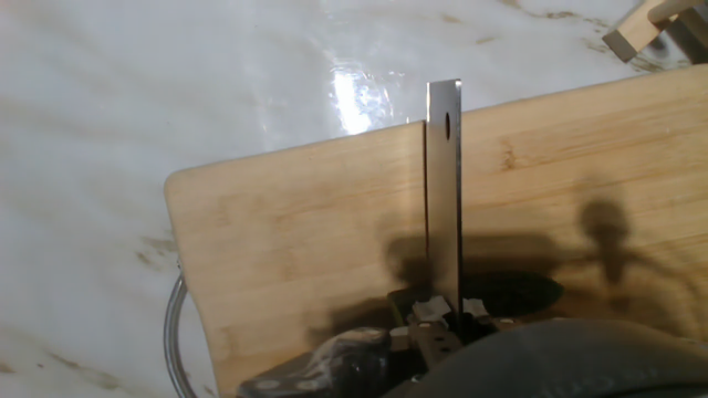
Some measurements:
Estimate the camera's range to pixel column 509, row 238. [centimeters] Pixel column 509, row 238 sits about 29.6 cm away.
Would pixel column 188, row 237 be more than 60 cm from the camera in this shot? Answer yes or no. No
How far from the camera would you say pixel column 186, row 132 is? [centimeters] Roughly 31.4 cm.
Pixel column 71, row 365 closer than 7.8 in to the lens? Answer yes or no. No
